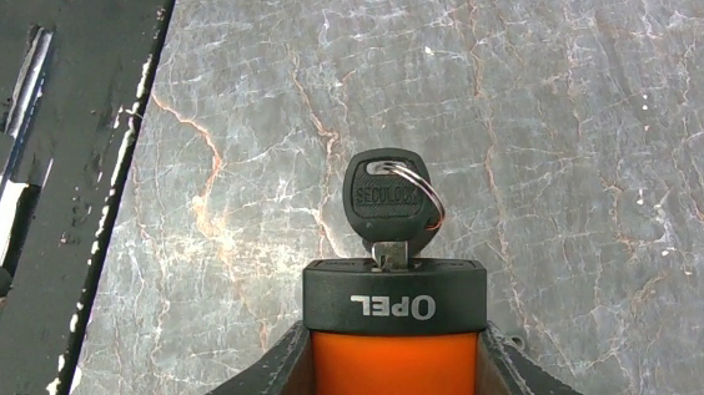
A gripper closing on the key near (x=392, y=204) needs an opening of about 2.2 centimeters.
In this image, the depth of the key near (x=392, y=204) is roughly 13.4 centimeters.
